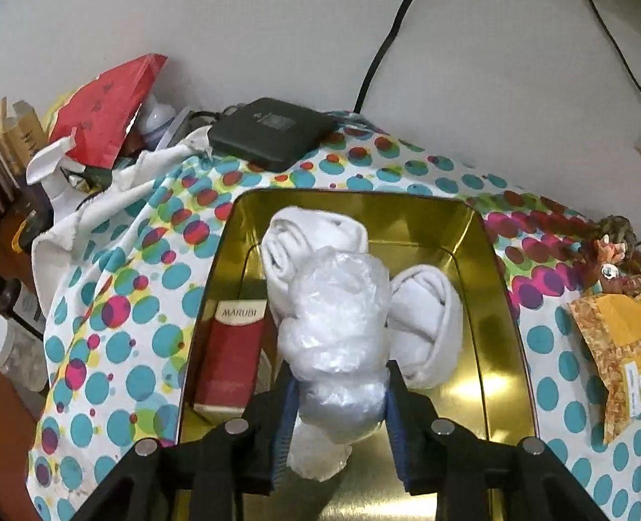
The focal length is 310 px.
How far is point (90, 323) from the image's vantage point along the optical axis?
0.185m

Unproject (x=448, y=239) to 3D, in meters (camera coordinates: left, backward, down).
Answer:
(-0.091, -0.206, -0.016)

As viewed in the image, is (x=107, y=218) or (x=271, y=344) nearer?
(x=271, y=344)

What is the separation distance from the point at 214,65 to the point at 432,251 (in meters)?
0.357

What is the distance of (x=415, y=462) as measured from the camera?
0.061m

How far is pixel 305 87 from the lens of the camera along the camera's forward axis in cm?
32.0

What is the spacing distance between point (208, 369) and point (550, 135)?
1.163 feet

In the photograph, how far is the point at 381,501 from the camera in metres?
0.120

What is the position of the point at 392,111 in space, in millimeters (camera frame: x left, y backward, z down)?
(-76, -302, -164)

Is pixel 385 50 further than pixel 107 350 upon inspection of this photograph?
Yes

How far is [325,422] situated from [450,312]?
0.261 feet

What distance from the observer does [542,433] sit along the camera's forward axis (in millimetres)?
136

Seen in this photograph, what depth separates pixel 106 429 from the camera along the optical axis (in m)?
0.140

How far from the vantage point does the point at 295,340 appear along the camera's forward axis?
0.107 meters

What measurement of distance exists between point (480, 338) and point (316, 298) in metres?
0.112

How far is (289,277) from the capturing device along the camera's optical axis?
14.5cm

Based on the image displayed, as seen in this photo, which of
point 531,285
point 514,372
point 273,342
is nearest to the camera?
point 514,372

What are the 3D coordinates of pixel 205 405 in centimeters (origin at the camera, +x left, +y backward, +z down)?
(5.1, -11.6, 6.2)

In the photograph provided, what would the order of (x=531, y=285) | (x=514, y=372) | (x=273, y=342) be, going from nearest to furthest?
1. (x=514, y=372)
2. (x=273, y=342)
3. (x=531, y=285)

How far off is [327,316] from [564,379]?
190mm

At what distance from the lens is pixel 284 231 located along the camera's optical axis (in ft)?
0.501

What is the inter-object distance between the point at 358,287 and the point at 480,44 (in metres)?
0.267

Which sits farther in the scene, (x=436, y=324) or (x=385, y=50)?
(x=385, y=50)
